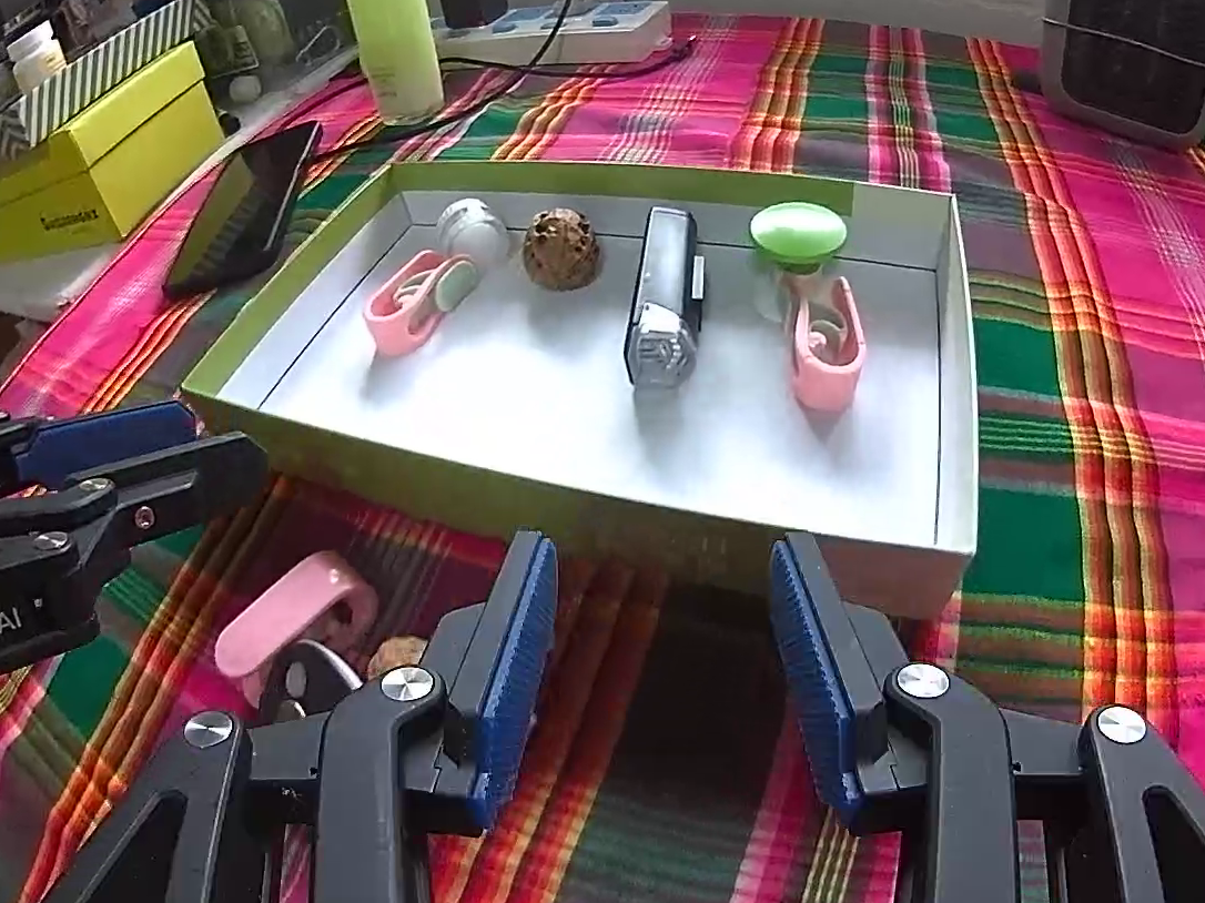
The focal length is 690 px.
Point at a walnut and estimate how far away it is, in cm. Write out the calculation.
Position in the image: (559, 255)
Edge pixels: (561, 209), (561, 291)
Apparent size = 291 − 209 = 82 px
Real size ≈ 3.0 cm
Distance = focal length × real size / apparent size = 690 × 3.0 / 82 = 25.2 cm
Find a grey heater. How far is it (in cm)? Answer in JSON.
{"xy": [1138, 10], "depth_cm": 26.9}
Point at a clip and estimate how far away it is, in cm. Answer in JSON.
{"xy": [429, 285], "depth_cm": 24.5}
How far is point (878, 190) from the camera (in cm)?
23.1
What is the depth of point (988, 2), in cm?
48.7
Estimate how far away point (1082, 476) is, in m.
0.178
